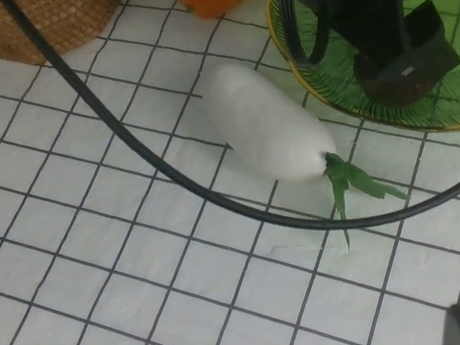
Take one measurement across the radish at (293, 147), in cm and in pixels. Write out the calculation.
Physical span ≈ 5.1 cm
Edge pixels: (271, 176), (317, 118)
Apparent span = sqrt((317 - 271)^2 + (176 - 118)^2) = 74 px
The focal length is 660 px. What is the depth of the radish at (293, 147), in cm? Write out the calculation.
Depth = focal length * physical span / apparent span = 660 * 5.1 / 74 = 45.5 cm
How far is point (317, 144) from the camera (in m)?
0.445
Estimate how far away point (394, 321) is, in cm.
42.6
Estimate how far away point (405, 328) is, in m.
0.423
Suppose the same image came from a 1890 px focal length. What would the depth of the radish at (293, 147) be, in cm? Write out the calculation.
Depth = focal length * physical span / apparent span = 1890 * 5.1 / 74 = 130.3 cm
